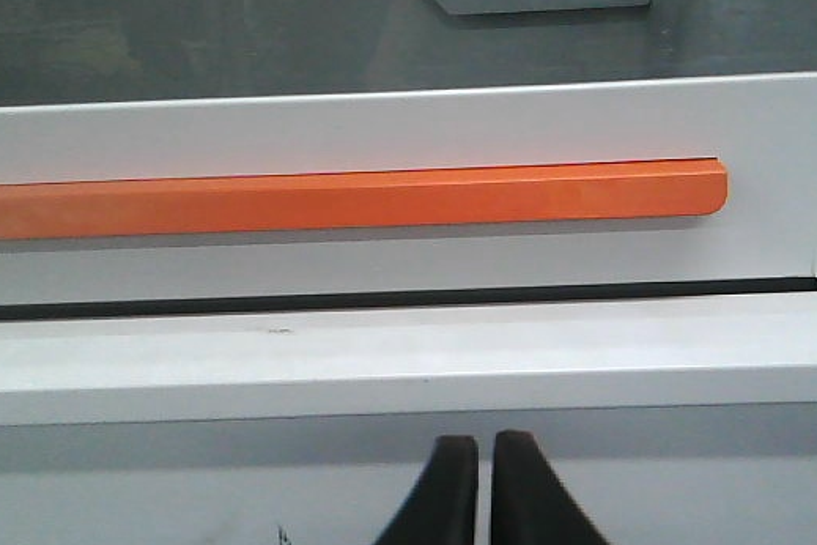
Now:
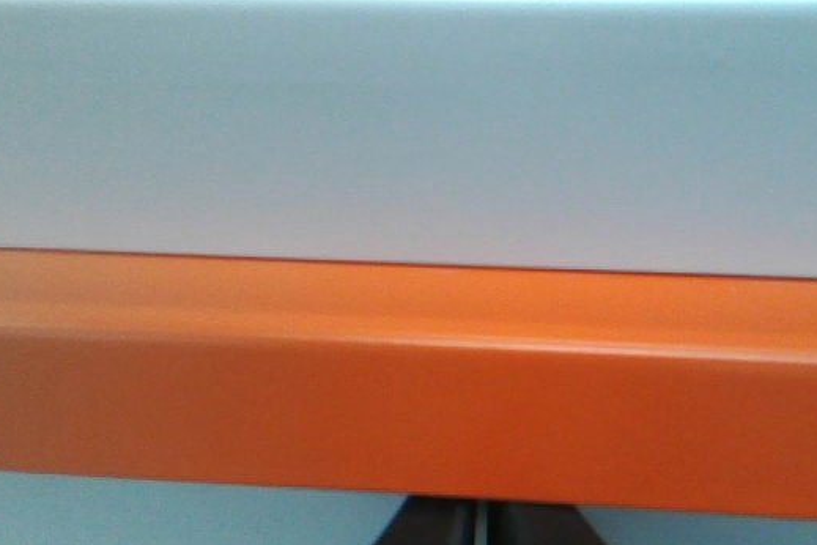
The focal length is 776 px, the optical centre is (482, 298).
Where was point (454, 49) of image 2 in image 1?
[419, 92]
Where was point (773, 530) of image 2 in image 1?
[526, 237]
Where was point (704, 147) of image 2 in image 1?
[488, 116]
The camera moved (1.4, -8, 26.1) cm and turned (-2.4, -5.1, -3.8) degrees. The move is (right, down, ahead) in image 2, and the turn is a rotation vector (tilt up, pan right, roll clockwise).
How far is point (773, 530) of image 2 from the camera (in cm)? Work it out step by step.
Match in image 1: (526, 237)
Lens distortion: small
With the camera's turn undone = (526, 237) rotated by (2.4, 5.1, 3.8) degrees = (601, 209)
Parallax in y = 209 - 530 = -321 px
Pixels from centre = 209 - 298 = -89 px
Depth = (focal length * move down - pixels from centre * move ahead) / parallax = (776 * (-8) - (-89) * 26.1) / (-321) = (-6208 - (-2322.9)) / (-321) = -3885.1 / (-321) = 12.1 cm
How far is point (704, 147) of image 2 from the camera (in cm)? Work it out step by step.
Match in image 1: (488, 116)
Lens distortion: small
With the camera's turn undone = (488, 116) rotated by (2.4, 5.1, 3.8) degrees = (571, 83)
Parallax in x = 571 - 704 = -133 px
Pixels from centre = 571 - 482 = 89 px
Depth = (focal length * move right - pixels from centre * move ahead) / parallax = (776 * 1.4 - 89 * 26.1) / (-133) = (1086.4 - 2322.9) / (-133) = -1236.5 / (-133) = 9.3 cm
